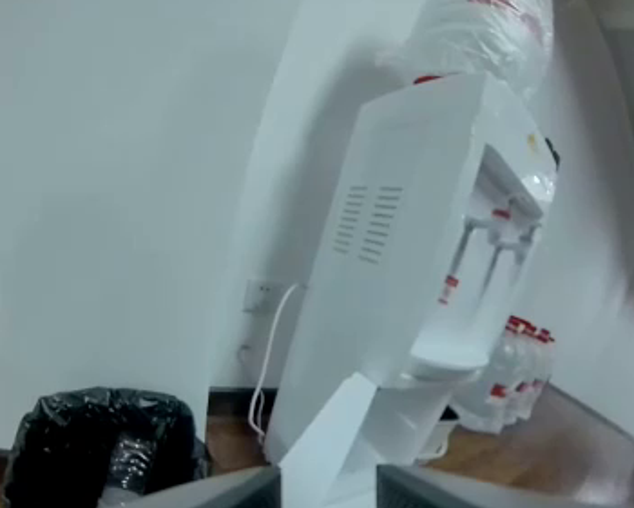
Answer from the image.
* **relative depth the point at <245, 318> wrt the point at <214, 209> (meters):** 0.288
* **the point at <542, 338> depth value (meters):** 1.110
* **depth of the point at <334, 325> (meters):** 0.438
